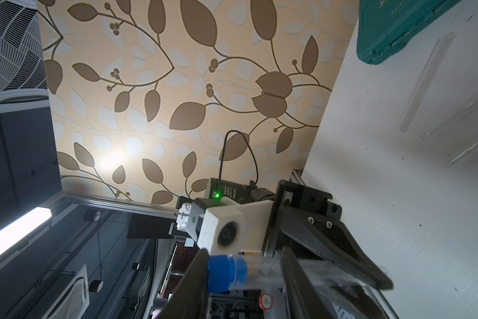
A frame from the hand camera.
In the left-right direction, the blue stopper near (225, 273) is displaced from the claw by 0.009 metres to the left.
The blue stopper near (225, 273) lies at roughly 0.086 metres from the camera.
